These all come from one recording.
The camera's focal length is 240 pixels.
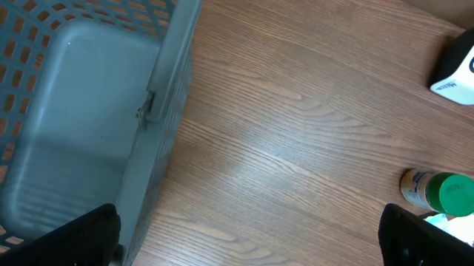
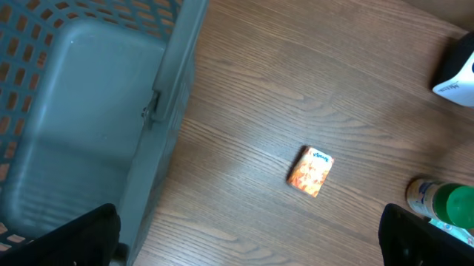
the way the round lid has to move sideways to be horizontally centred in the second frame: left.
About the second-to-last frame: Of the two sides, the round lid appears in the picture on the right.
